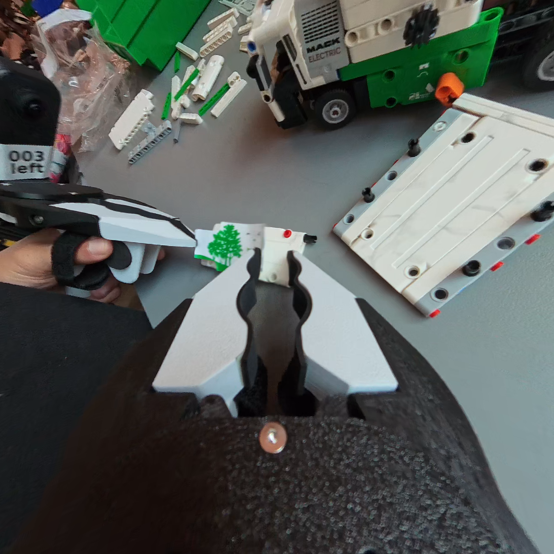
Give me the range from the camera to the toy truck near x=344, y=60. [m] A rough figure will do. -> 0.13 meters, roughly.
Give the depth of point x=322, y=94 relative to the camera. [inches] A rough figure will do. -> Approximately 6 inches.
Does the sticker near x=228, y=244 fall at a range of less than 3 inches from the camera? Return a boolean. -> False
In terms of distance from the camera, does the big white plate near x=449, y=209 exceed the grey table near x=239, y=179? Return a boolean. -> False
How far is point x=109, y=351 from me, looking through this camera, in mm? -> About 184 millimeters.
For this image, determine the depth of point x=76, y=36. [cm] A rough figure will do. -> Roughly 38 centimeters from the viewpoint.
